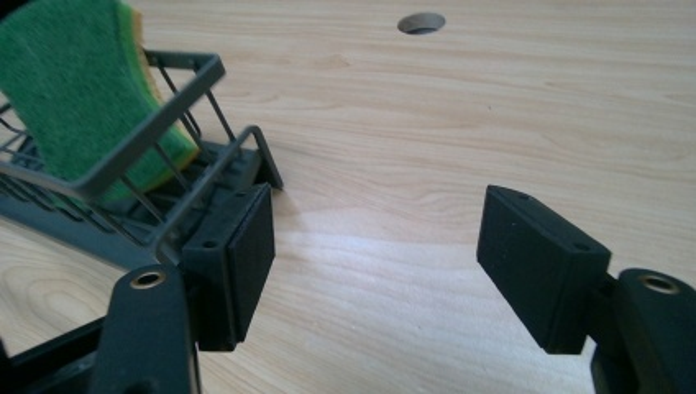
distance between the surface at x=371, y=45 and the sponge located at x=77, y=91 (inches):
10
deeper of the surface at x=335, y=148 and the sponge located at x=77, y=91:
surface at x=335, y=148
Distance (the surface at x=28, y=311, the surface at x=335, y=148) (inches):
9
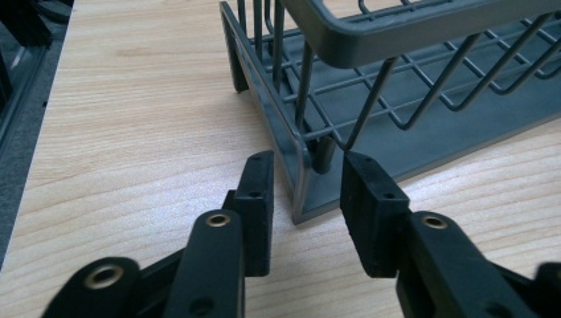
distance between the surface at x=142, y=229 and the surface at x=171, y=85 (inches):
4
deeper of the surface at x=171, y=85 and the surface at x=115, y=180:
surface at x=171, y=85
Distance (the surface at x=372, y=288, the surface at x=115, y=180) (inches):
5
